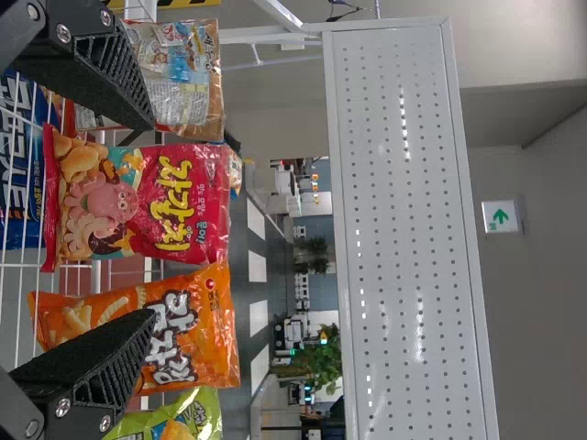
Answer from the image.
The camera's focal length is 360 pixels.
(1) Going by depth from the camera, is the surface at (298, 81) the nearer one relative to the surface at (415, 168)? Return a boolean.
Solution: false
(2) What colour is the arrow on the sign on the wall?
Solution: Green
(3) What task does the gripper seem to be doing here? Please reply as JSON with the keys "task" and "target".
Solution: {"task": "reaching in to pick up or place an item on a wire rack", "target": "snack bags"}
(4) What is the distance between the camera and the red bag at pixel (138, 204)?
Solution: Roughly 0.435 m.
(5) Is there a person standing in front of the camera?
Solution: No, nobody is standing in front of the camera.
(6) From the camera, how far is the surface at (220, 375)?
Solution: Roughly 0.463 m from the viewpoint.
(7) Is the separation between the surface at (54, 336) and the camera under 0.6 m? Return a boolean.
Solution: true
